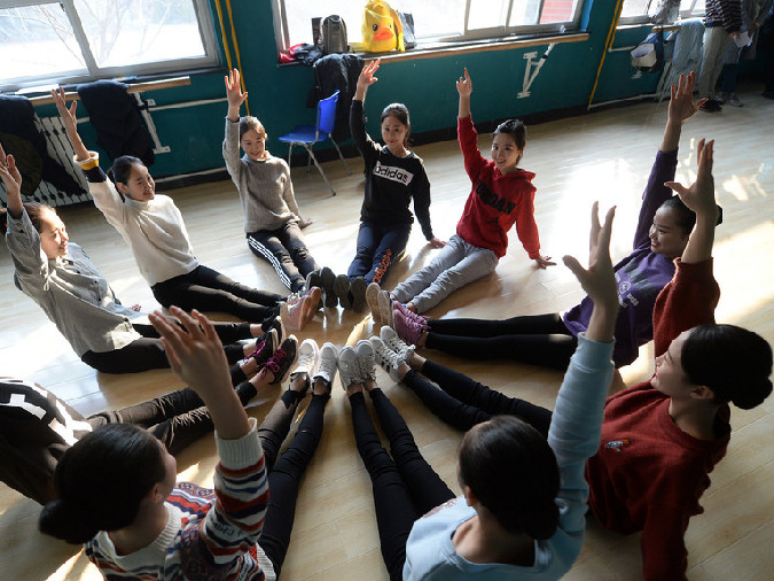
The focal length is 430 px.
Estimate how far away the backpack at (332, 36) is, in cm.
372.1
